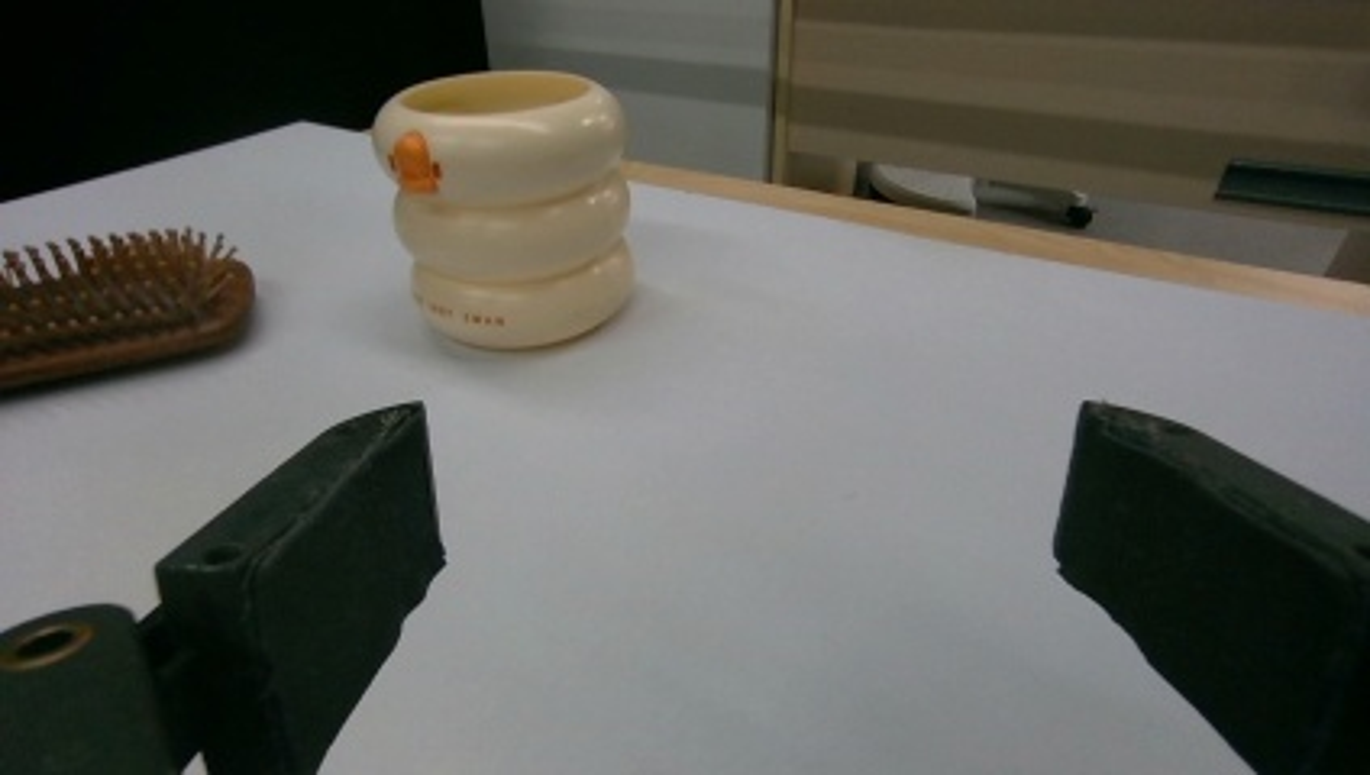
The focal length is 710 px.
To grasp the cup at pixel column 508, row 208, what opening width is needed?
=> 96 mm.
